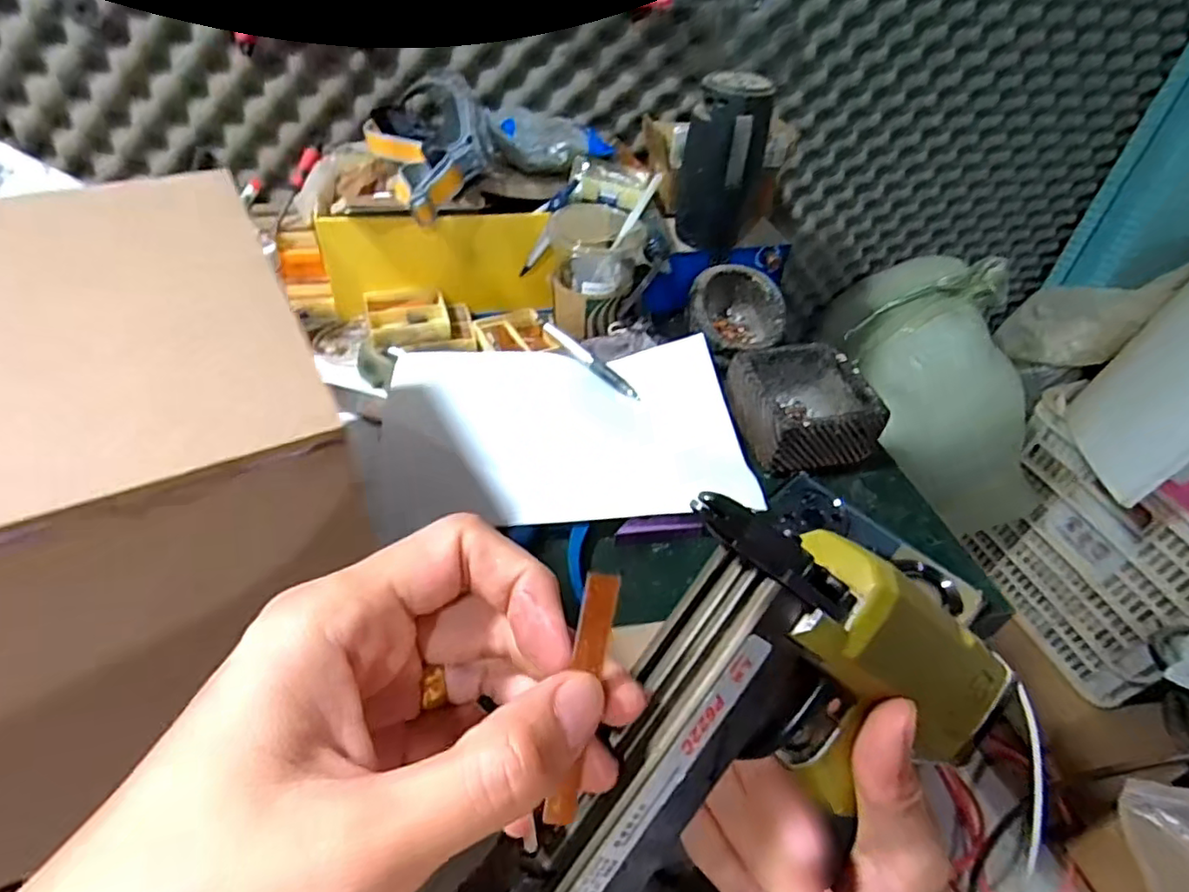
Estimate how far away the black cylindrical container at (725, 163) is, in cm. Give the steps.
Opposite edges: (741, 71), (704, 251)
Real size ≈ 17.3 cm
Apparent size = √((741 − 704)² + (251 − 71)²) = 184 px
Focal length ≈ 630 px
Distance = focal length × real size ÷ apparent size = 630 × 17.3 ÷ 184 = 59.2 cm
